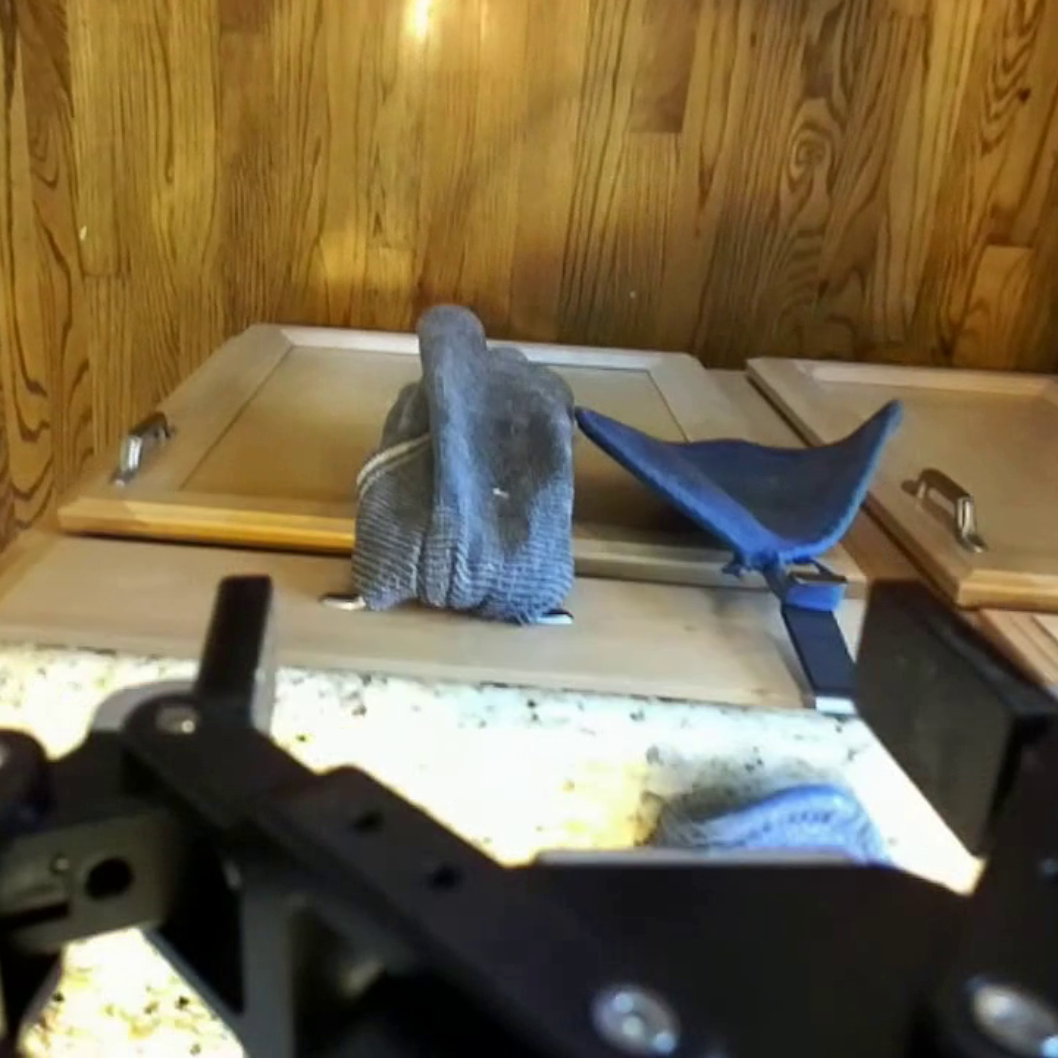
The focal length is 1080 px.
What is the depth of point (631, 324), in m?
1.28
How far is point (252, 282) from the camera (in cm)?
132.2
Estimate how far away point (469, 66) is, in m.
1.20
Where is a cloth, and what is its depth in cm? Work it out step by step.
Pixel: (463, 482)
Opposite edges: (372, 457), (571, 469)
Span in the image = sqrt((571 - 372)^2 + (469 - 457)^2) = 199 px
True span ≈ 11.2 cm
Distance = focal length * true span / span in the image = 1080 * 11.2 / 199 = 60.8 cm
